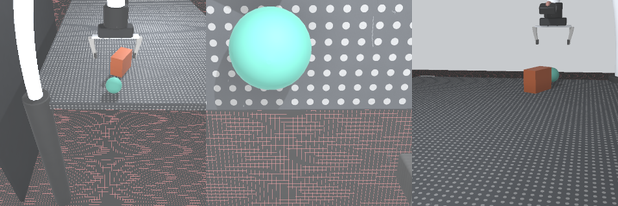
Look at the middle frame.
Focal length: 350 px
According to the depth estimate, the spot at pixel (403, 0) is twenty-six centimetres from the camera.
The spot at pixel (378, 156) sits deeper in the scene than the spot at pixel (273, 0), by ninety-four centimetres.
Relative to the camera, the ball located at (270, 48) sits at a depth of twenty-one centimetres.
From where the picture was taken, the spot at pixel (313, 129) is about one hundred thirteen centimetres away.
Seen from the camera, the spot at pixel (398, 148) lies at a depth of one hundred eighteen centimetres.
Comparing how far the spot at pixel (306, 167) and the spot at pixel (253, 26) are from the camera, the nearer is the spot at pixel (253, 26).
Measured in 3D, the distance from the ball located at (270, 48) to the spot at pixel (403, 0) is eleven centimetres.
